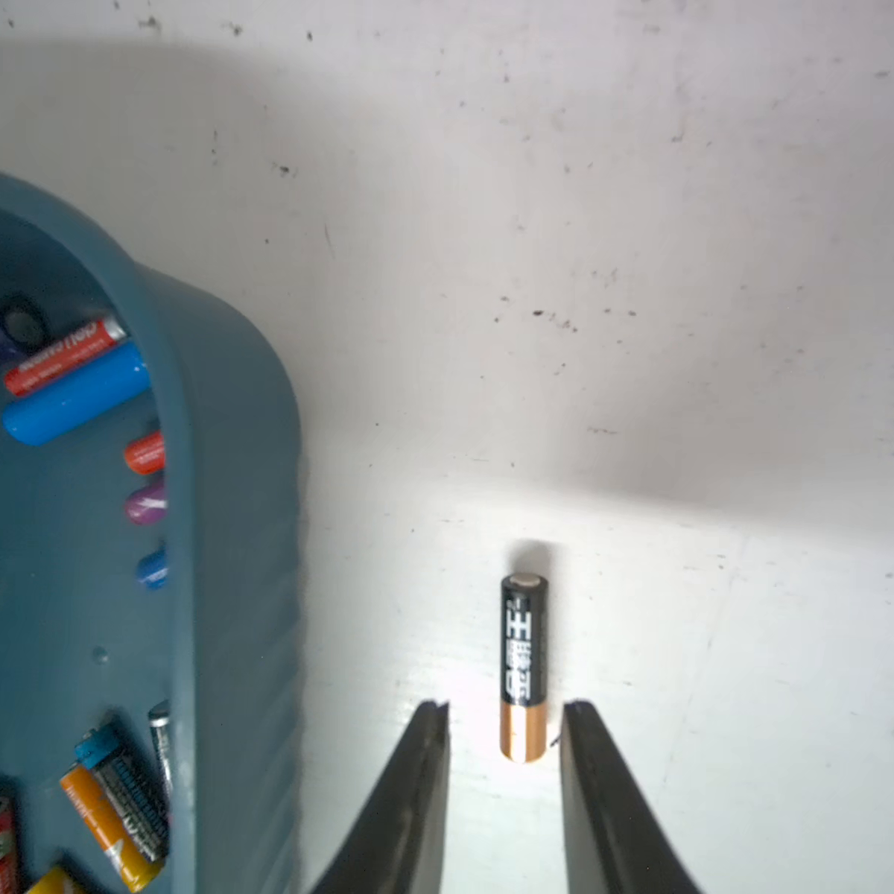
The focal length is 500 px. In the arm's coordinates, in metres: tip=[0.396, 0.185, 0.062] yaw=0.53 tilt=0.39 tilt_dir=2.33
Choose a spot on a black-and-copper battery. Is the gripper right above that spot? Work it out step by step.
Black-and-copper battery: pixel (524, 588)
Going straight down, the gripper lands at: (511, 627)
Gap right in the image ≈ 0.003 m
Gap up in the image ≈ 0.010 m
Image right, in the arm's axes = (cos(yaw), sin(yaw)) = (cos(0.53), sin(0.53)) = (0.863, 0.506)
Image up, in the arm's axes = (-sin(yaw), cos(yaw)) = (-0.506, 0.863)
Move = gap right * image right + gap up * image up = 0.003 * (0.863, 0.506) + 0.010 * (-0.506, 0.863) = (-0.002, 0.010) m
New position = tip + move = (0.396, 0.185) + (-0.002, 0.010) = (0.394, 0.195) m
Length of the move = sqrt((-0.002)^2 + 0.010^2) = 0.010 m
Lined up (within 0.02 m)? 0.010 < 0.02, so yes
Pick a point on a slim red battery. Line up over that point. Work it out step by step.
Slim red battery: pixel (97, 337)
Going straight down, the gripper lands at: (511, 627)
Gap right in the image ≈ -0.121 m
Gap up in the image ≈ 0.074 m
Image right, in the arm's axes = (cos(yaw), sin(yaw)) = (cos(0.53), sin(0.53)) = (0.863, 0.506)
Image up, in the arm's axes = (-sin(yaw), cos(yaw)) = (-0.506, 0.863)
Move = gap right * image right + gap up * image up = -0.121 * (0.863, 0.506) + 0.074 * (-0.506, 0.863) = (-0.142, 0.003) m
New position = tip + move = (0.396, 0.185) + (-0.142, 0.003) = (0.254, 0.188) m
Length of the move = sqrt((-0.142)^2 + 0.003^2) = 0.142 m
Already lined up (within 0.02 m)? 0.142 >= 0.02, so no
